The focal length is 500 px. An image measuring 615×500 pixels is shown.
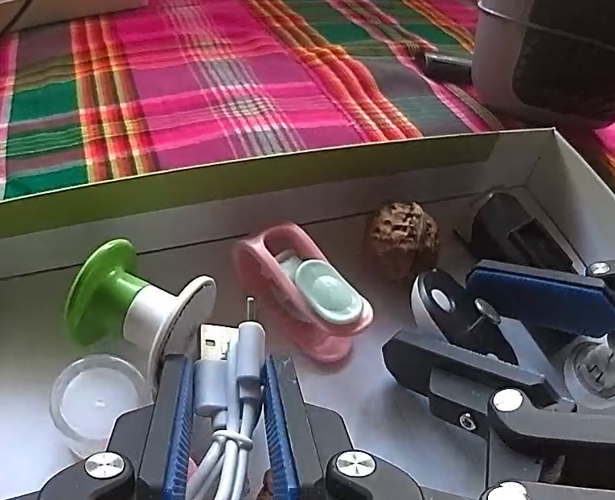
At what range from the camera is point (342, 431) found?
0.095 metres

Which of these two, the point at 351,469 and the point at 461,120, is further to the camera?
the point at 461,120

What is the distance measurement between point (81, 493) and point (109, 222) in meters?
0.097

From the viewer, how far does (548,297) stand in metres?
0.144

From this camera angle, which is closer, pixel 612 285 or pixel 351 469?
pixel 351 469

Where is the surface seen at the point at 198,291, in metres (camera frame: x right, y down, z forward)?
(-0.027, 0.010, 0.120)

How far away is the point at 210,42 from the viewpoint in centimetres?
27.6

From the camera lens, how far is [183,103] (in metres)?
0.227

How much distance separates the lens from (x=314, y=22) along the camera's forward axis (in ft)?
1.044

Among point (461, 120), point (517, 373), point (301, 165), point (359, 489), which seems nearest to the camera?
point (359, 489)

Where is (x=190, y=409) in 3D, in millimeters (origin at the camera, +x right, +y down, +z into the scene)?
(-25, 35, 103)

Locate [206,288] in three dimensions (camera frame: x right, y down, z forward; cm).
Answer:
(-2.5, 1.0, 12.1)

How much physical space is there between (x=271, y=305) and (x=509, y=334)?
8.7 cm

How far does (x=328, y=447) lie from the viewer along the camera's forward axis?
89 millimetres

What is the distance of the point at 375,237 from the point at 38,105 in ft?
0.582

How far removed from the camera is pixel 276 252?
15.4 centimetres

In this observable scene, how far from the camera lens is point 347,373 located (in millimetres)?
150

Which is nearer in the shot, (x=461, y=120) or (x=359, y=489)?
(x=359, y=489)

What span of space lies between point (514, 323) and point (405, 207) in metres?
0.060

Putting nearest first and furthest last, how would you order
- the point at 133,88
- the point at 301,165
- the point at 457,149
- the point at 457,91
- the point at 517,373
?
the point at 517,373 → the point at 301,165 → the point at 457,149 → the point at 133,88 → the point at 457,91

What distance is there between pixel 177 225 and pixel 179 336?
0.049 metres

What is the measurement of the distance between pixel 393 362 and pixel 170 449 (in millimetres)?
79

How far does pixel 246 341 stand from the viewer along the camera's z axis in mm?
120
